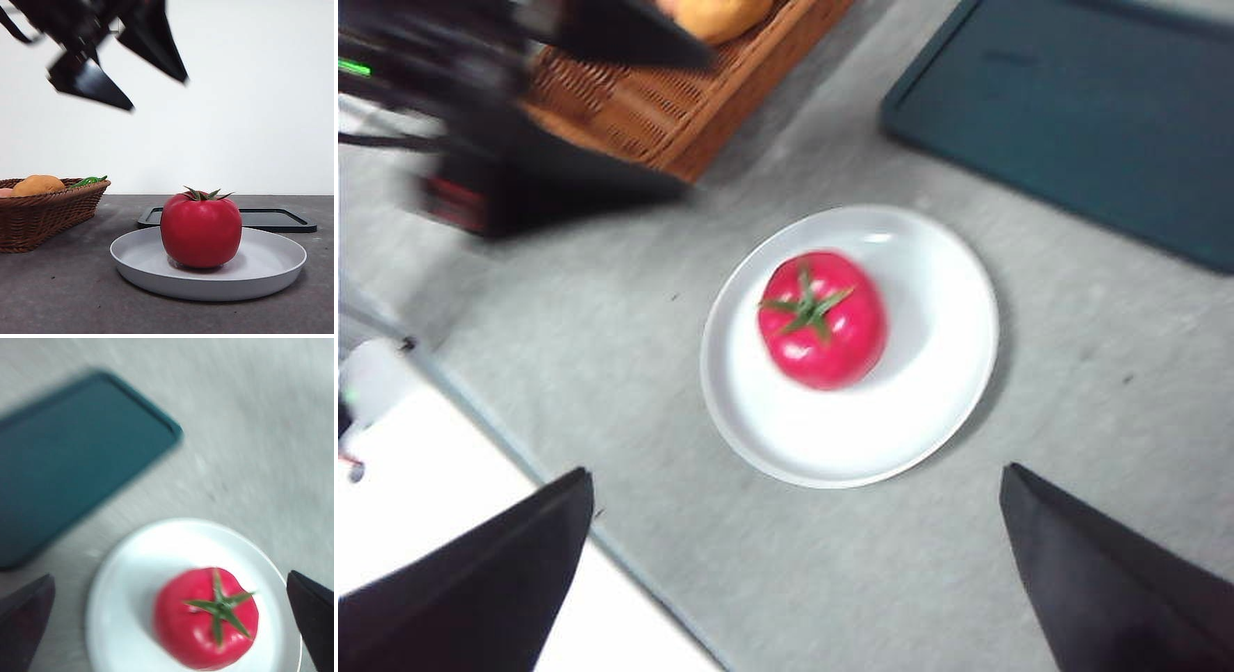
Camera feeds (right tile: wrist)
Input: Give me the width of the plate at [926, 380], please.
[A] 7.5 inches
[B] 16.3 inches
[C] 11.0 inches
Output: A
